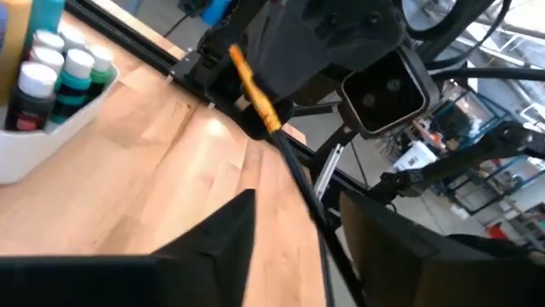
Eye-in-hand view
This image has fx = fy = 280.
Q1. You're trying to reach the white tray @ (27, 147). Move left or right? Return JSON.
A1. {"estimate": "left"}

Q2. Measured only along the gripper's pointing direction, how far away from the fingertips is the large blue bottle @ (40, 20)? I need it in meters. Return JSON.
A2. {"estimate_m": 0.240}

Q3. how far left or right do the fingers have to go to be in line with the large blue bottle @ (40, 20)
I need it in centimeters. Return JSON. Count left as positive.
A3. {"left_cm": 27.2}

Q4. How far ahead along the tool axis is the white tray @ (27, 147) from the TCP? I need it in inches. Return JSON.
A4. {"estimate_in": 5.8}

